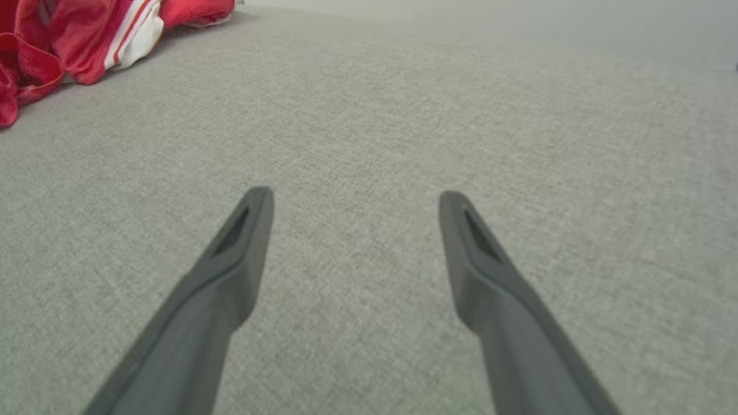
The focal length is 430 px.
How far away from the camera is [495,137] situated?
0.20 m

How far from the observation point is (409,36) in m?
0.34

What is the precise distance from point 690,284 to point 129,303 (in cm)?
18.8

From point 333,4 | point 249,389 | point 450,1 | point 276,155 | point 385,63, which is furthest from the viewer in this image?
point 333,4

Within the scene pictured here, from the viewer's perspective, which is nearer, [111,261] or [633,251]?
[633,251]

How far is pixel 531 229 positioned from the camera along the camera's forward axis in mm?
154

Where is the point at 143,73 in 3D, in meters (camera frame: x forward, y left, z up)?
(0.324, 0.180, 0.107)

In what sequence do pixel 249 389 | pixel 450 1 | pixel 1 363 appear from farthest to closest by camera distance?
pixel 450 1 → pixel 1 363 → pixel 249 389

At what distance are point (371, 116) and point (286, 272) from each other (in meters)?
0.11

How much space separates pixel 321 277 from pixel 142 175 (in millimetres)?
125

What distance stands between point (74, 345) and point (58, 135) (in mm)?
178

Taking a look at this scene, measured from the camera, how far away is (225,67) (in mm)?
312

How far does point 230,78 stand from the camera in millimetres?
293

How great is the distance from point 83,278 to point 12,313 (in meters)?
0.03

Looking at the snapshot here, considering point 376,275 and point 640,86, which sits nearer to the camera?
point 376,275

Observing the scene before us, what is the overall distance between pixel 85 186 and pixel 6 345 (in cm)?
9.0

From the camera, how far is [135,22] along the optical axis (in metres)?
0.34

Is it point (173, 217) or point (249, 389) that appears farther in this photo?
point (173, 217)

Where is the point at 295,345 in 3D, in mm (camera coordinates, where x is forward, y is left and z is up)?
(132, 23, -42)

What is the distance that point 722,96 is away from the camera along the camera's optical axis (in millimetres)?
218

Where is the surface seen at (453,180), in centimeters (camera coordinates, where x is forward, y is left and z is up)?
(17.9, -3.5, 1.2)

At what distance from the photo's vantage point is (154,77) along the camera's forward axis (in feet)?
1.03

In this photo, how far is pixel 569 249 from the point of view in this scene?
0.14 meters
